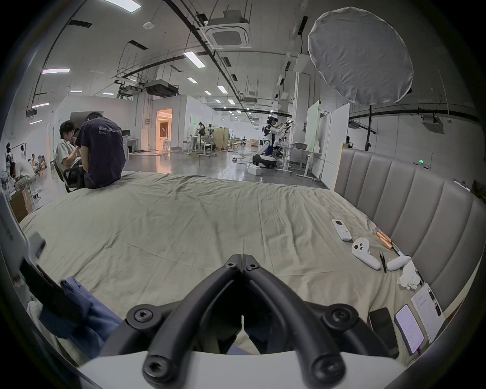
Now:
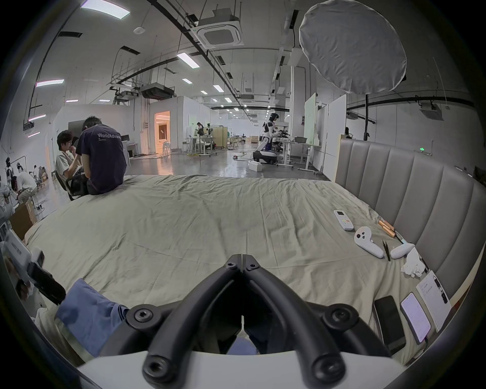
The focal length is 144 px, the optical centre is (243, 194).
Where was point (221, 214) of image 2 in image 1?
[219, 218]
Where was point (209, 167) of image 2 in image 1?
[207, 168]
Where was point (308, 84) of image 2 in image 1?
[312, 91]
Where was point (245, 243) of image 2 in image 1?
[242, 249]
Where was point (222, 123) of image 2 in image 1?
[224, 125]
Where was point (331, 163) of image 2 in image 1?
[330, 171]
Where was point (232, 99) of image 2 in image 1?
[235, 101]
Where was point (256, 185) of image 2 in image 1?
[255, 190]
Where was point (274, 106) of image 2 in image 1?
[277, 111]
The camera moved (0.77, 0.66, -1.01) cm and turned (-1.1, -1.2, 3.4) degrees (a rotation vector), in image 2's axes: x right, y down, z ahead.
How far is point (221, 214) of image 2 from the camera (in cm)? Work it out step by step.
Match in image 1: (219, 218)
Lens distortion: small
With the camera's turn undone = (219, 218) rotated by (1.1, 1.2, -3.4) degrees = (224, 216)
Parallax in x = 224 - 221 = 3 px, too small to triangulate
Depth by eye ≈ 53.4 cm
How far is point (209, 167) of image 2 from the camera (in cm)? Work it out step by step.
Match in image 1: (207, 168)
Lens distortion: small
With the camera's turn undone = (207, 168) rotated by (1.1, 1.2, -3.4) degrees = (209, 167)
Parallax in x = 209 - 209 = 0 px, too small to triangulate
Depth by eye ≈ 379.0 cm
